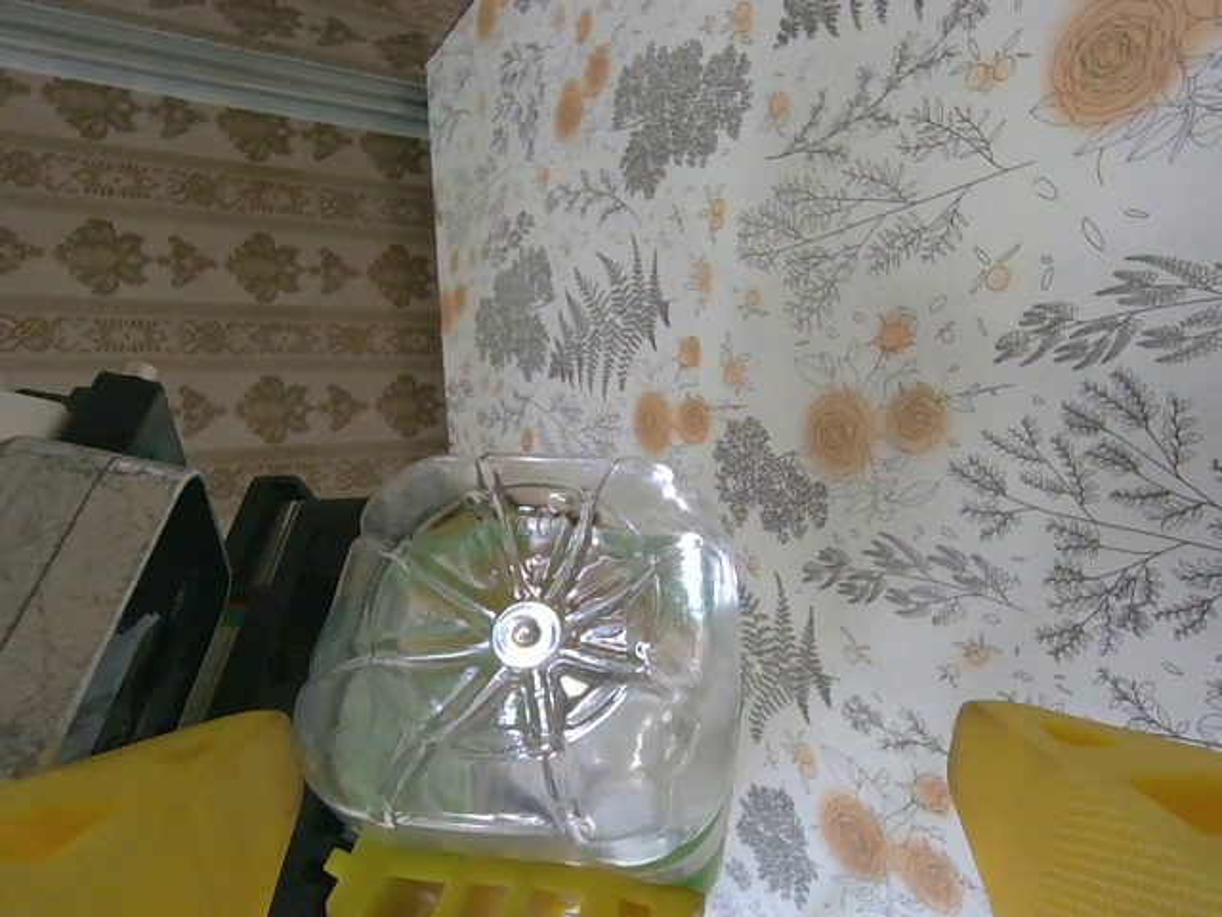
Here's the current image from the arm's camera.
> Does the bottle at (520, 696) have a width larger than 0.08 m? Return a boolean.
False
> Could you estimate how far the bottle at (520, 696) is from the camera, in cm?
Looks like 9.6 cm.
